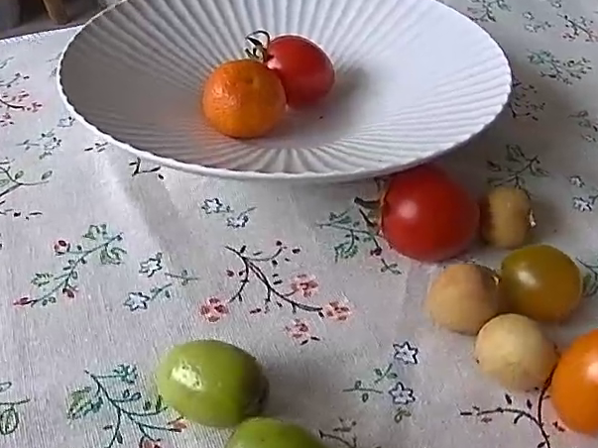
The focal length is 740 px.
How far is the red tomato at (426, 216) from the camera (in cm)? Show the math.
Actual size ≈ 3.6 cm
Opposite edges: (397, 250), (456, 182)
Apparent size = √((456 - 397)² + (250 - 182)²) = 90 px
Distance from the camera = focal length × actual size / apparent size = 740 × 3.6 / 90 = 29.6 cm
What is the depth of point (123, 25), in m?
0.363
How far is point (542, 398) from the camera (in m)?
0.244
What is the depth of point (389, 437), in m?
0.233
